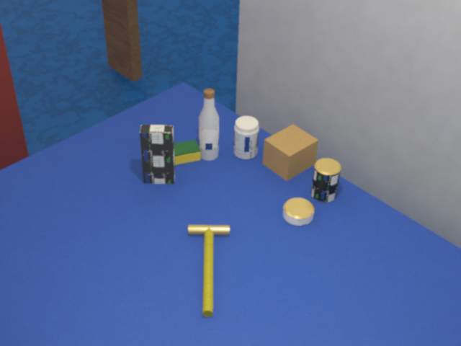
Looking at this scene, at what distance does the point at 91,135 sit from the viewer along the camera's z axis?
2142 mm

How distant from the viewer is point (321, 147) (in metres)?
2.45

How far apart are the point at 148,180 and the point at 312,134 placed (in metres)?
0.75

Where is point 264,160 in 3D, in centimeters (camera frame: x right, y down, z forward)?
(10.4, -3.8, 203.4)

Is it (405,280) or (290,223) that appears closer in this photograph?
(405,280)

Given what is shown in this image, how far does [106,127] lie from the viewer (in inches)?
85.57

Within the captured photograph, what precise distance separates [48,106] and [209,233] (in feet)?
7.26

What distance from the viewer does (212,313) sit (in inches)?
62.62

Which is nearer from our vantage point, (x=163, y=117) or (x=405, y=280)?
(x=405, y=280)

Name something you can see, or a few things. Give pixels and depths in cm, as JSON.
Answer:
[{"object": "sponge", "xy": [186, 152], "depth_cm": 202.2}, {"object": "can", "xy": [298, 211], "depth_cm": 184.1}]

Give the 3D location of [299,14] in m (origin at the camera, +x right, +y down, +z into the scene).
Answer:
(0.229, -0.530, 2.238)

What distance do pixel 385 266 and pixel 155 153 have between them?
0.70 metres

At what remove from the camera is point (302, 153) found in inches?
77.54

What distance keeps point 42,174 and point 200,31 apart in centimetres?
262.6

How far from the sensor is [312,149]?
2001 mm

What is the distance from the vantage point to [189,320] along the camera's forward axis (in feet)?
5.22

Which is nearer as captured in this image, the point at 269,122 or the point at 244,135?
the point at 244,135

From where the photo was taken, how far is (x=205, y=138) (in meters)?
2.01
